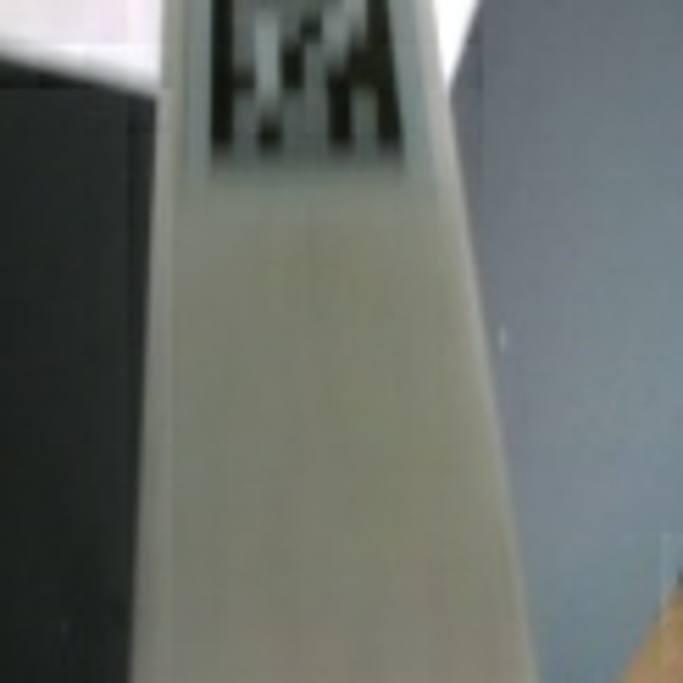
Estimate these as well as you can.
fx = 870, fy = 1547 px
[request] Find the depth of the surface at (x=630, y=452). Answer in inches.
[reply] around 11.8 in
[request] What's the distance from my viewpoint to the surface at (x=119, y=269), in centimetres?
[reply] around 23.3 cm
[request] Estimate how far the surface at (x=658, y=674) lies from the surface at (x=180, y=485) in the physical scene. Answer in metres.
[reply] around 1.855 m
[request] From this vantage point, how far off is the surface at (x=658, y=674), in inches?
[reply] around 70.3 in
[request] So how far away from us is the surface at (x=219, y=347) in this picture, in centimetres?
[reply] around 8.0 cm
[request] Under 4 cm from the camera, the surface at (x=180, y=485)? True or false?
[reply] false
